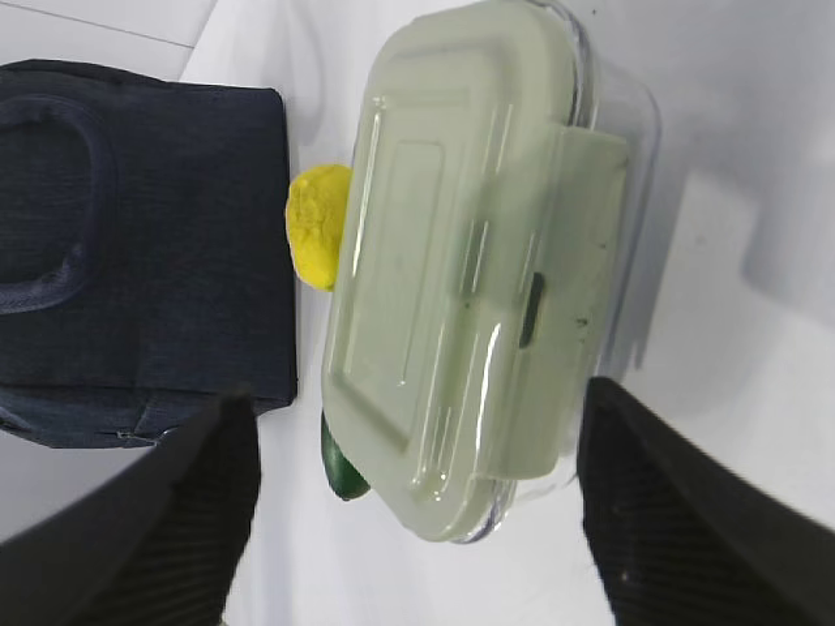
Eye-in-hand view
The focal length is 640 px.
I need to line up with the bag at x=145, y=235. How far sideways? A rough figure will do.

Left 15 cm.

aim check on the lunch box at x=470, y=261, tolerance 4 cm
Reply YES or NO.

YES.

How far should the hand move laterally to line up with the lemon? A rough figure will do.

Left 4 cm.

Along the approach axis, how far is the lemon ahead of the jaws? A rough figure will do.

19 cm.

Question for the scene: gripper goes 12 cm ahead in its facing direction — is the bag still beyond it? Reply YES or NO.

YES.

